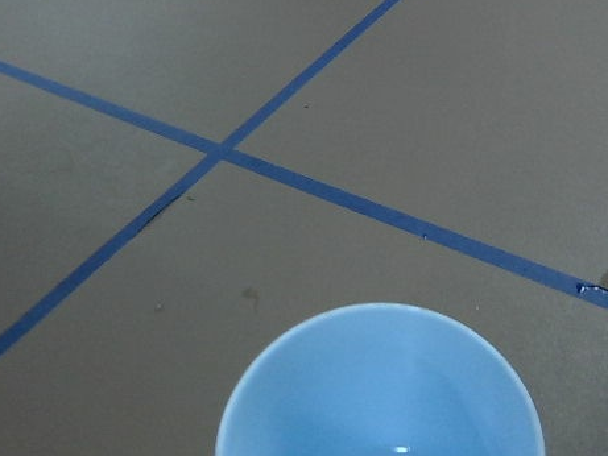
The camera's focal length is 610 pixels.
[INFO] farther-by the surface at [580, 224] vs the surface at [416, 355] (centimeters): 10.3
[INFO] the surface at [433, 446] z-depth (centimeters): 19.8
[INFO] the surface at [58, 248] range from camera (centimeters): 32.4
[INFO] line length the surface at [63, 364] to the surface at [416, 355] (centimeters): 16.9
[INFO] farther item, the surface at [534, 119] vs the surface at [63, 364]: surface at [534, 119]
[INFO] the surface at [162, 336] camera distance (centimeters): 27.5
[INFO] Distance (the surface at [534, 119], the surface at [433, 446]) (centimeters): 21.2
